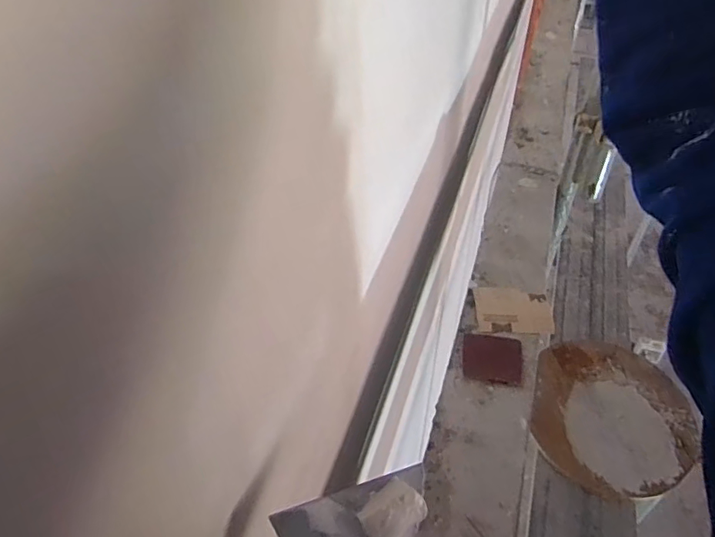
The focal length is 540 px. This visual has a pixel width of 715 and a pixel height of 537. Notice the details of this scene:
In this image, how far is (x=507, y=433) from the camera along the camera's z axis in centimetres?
79.1

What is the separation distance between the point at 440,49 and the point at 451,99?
0.115 m

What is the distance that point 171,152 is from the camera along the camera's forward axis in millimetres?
289

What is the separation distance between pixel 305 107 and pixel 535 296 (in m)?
0.707

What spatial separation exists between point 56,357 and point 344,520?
29.7 centimetres

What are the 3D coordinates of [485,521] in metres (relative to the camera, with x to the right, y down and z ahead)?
(0.173, 0.344, 0.715)

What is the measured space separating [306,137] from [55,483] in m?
0.279

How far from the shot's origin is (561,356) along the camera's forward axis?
1731 mm

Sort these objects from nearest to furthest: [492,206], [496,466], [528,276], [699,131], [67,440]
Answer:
[699,131] < [67,440] < [496,466] < [528,276] < [492,206]

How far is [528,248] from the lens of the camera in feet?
3.558

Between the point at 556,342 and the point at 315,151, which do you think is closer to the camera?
the point at 315,151

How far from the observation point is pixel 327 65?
0.443m

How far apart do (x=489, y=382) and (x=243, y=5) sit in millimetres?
697

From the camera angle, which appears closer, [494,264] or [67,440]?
[67,440]

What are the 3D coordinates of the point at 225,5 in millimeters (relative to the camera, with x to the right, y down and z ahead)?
(-66, -135, 294)

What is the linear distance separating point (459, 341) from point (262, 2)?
0.692 m

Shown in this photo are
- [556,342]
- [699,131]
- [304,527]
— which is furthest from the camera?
[556,342]

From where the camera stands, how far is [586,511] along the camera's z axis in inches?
55.54

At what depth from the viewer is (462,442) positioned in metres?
0.789

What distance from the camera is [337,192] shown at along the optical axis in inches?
20.96

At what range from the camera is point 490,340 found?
0.910 metres

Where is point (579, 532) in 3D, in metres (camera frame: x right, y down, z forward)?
(0.592, 0.708, 1.379)

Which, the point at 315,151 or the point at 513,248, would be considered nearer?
the point at 315,151
